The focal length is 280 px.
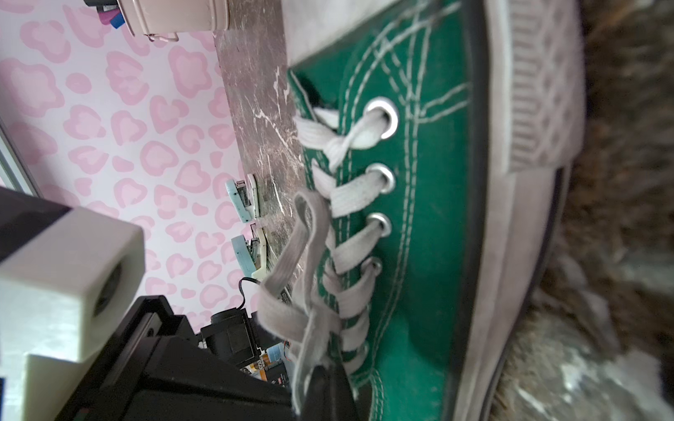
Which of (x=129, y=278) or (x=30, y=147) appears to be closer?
(x=129, y=278)

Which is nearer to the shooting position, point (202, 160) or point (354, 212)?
point (354, 212)

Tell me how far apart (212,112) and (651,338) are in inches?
27.55

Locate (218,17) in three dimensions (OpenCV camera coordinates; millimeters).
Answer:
(-149, -227, 355)

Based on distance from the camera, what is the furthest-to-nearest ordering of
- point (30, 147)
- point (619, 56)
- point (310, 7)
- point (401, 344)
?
point (30, 147)
point (401, 344)
point (310, 7)
point (619, 56)

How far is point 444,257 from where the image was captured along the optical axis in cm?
7.5

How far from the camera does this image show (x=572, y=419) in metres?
0.082

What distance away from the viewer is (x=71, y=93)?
0.512 metres

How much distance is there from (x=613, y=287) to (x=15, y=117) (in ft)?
2.586

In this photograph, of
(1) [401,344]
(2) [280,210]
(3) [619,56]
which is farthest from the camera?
(2) [280,210]

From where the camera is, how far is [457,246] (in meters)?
0.071

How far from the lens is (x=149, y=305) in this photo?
0.150 meters

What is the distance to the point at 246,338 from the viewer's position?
438 mm

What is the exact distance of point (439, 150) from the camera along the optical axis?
0.066 m

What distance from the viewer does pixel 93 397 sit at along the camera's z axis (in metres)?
0.107

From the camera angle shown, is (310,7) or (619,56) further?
(310,7)

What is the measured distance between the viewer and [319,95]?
9.3 cm

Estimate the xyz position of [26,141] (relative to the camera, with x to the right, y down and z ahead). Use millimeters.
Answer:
(-578, -120, 503)

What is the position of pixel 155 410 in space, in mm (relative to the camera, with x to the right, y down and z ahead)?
(-72, 75, 105)

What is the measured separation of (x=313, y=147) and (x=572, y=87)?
0.070m

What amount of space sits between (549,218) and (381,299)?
6.1 centimetres

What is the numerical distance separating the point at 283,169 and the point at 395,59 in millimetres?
253

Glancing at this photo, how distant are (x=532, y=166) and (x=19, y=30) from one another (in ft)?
2.468
